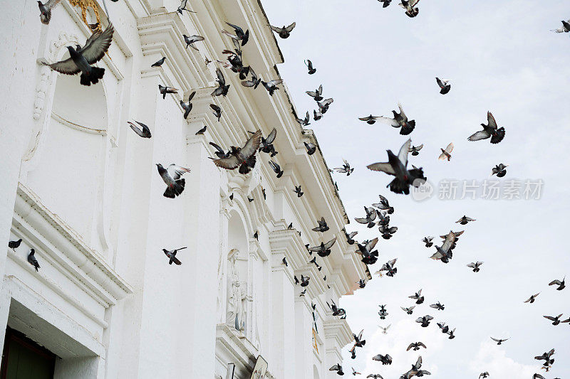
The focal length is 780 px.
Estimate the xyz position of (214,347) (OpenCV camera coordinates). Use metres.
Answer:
(-0.93, 2.07, 10.24)

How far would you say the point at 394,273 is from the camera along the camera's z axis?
13094mm

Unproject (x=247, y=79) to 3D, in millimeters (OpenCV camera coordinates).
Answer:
(-647, -1911, 13570)

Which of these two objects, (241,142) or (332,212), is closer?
(241,142)

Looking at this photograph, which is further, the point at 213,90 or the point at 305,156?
the point at 305,156

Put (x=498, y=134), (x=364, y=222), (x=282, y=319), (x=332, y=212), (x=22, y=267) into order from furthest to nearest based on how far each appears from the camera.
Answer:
(x=332, y=212)
(x=282, y=319)
(x=364, y=222)
(x=498, y=134)
(x=22, y=267)

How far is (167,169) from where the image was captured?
28.3 ft

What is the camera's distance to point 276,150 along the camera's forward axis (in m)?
15.6

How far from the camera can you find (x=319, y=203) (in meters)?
17.8

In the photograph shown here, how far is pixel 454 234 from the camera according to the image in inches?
468

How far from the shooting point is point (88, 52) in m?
6.40

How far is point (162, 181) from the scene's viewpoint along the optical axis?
30.7 feet

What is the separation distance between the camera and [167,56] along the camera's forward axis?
399 inches

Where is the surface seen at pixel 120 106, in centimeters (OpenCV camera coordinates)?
(-194, -99, 927)

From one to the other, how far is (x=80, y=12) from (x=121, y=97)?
1.17 meters

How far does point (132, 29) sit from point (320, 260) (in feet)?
31.6

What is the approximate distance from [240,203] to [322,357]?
6914 millimetres

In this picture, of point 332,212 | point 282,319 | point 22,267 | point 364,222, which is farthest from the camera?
point 332,212

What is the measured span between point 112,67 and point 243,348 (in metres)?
4.96

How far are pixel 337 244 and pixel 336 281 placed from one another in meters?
1.58

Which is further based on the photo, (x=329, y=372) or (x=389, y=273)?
(x=329, y=372)

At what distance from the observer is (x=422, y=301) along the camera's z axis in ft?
45.3

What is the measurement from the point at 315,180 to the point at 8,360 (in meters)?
10.5
